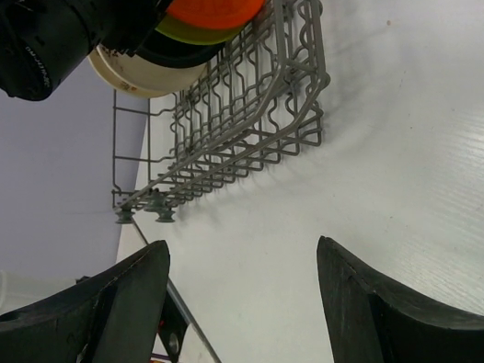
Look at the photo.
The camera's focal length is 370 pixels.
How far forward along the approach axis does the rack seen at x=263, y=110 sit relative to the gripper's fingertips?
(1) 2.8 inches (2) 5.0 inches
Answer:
(2) 5.0 inches
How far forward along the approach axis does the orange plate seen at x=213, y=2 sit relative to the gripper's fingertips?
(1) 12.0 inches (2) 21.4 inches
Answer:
(1) 12.0 inches
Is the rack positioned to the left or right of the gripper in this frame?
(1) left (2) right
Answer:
(2) right
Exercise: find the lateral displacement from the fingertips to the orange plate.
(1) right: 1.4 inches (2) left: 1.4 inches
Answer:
(2) left: 1.4 inches
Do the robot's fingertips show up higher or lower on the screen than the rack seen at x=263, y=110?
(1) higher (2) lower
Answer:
(2) lower
